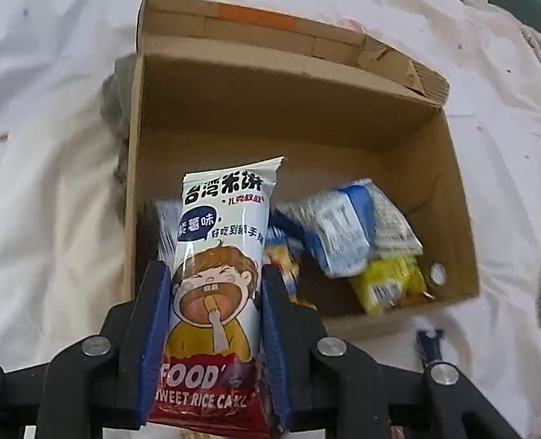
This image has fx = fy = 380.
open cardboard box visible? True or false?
True
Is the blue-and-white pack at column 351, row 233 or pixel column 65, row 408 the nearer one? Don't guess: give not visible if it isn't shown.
pixel column 65, row 408
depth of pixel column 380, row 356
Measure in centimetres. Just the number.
32.8
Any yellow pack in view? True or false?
True
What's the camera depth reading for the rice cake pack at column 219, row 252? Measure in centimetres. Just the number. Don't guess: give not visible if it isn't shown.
11.8
